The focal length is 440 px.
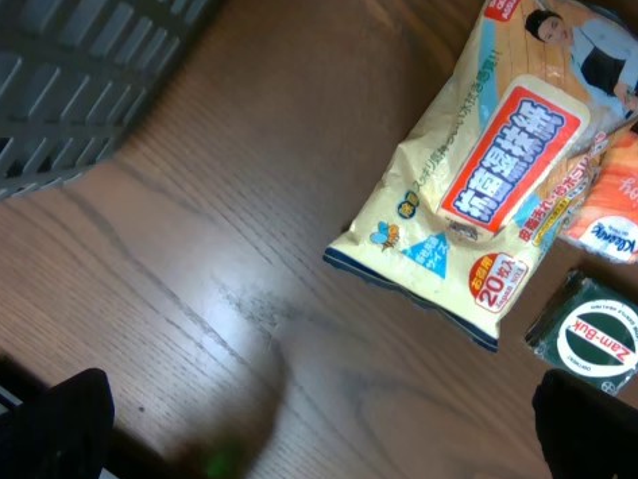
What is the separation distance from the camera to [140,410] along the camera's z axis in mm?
358

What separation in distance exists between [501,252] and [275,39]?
20.7 cm

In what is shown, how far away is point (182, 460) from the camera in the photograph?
0.362 m

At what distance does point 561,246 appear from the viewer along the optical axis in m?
0.305

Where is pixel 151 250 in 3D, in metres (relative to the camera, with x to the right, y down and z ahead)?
(-0.127, 0.008, 0.333)

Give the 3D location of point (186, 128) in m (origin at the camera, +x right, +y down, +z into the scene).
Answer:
(-0.095, -0.079, 0.314)

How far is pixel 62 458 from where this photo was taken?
0.085 metres

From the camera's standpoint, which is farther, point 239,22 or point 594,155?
point 239,22

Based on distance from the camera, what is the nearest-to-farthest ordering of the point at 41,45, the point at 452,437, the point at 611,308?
the point at 41,45, the point at 611,308, the point at 452,437

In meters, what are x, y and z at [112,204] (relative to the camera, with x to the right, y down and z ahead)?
(-0.156, -0.026, 0.329)

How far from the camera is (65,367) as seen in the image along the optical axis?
35.8 cm

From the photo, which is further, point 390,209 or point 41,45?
point 390,209

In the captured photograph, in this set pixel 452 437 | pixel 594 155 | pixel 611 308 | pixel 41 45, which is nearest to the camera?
pixel 41 45

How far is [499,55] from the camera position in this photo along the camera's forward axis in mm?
244

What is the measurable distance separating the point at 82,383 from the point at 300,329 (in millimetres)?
249

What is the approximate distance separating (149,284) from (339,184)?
16.5 centimetres

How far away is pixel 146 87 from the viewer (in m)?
0.265

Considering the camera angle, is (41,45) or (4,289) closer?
(41,45)

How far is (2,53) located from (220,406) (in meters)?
0.284

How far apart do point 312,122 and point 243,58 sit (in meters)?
0.064

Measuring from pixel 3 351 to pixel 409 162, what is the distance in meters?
0.360

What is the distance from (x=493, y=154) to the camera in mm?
261

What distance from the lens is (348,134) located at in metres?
0.306
